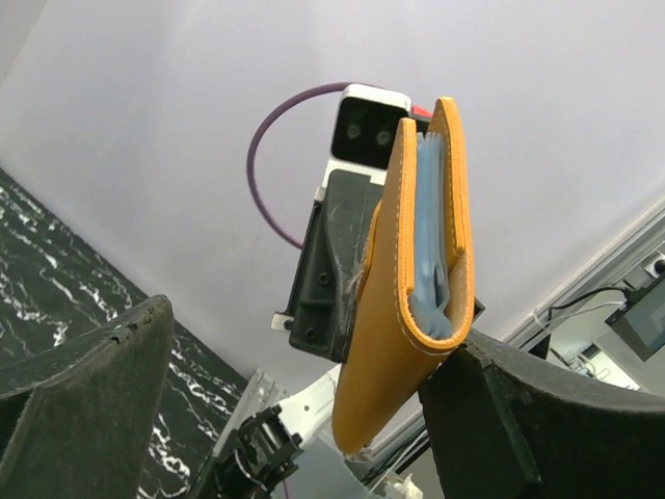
depth reading for the surface at (489, 421)	8.9 cm
farther from camera (the surface at (341, 355) vs the surface at (123, 199))	the surface at (123, 199)
distance between the surface at (480, 295) and the surface at (282, 111)	47.2 cm
true distance the surface at (589, 60) to the surface at (341, 355)	74.7 cm
more distant: the surface at (466, 477) or the surface at (282, 111)	the surface at (282, 111)
